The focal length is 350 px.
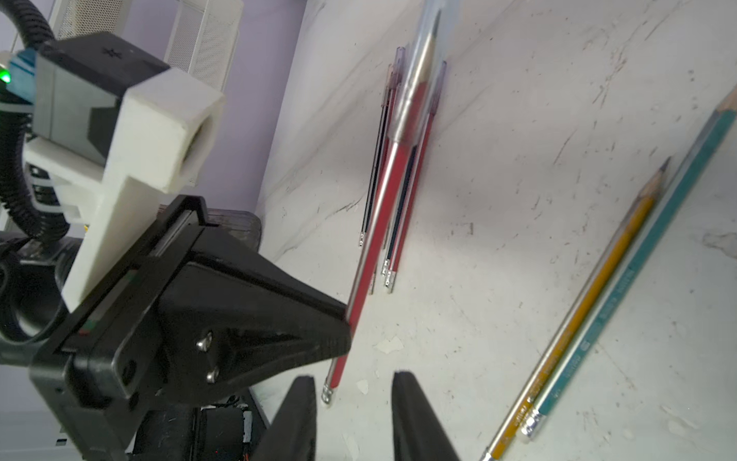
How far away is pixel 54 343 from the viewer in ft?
0.384

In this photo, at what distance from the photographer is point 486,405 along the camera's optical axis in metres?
0.224

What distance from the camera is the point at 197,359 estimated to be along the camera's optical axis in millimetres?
151

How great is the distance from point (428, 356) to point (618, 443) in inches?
4.63

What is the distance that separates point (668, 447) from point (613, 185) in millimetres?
107

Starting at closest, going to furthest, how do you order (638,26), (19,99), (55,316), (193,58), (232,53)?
(19,99), (55,316), (638,26), (193,58), (232,53)

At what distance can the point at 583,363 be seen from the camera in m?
0.185

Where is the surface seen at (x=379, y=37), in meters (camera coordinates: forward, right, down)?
(0.418, 0.013, -0.227)

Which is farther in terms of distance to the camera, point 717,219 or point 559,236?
point 559,236

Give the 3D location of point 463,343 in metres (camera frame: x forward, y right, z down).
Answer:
(0.243, 0.062, 0.069)

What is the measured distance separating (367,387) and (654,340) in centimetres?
21.3

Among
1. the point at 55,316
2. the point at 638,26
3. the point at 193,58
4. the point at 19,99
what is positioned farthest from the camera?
the point at 193,58

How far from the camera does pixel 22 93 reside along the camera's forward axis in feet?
0.345

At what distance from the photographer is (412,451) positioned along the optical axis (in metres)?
0.072

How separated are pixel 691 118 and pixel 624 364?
109mm

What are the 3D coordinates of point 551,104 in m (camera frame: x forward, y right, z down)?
(0.220, 0.115, -0.075)

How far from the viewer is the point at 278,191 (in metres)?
0.615

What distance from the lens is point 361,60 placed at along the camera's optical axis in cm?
44.6

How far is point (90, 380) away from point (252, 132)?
676 millimetres

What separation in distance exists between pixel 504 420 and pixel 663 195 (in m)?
0.135

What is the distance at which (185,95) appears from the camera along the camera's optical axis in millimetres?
105

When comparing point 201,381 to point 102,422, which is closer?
point 102,422

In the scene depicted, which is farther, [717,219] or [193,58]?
[193,58]
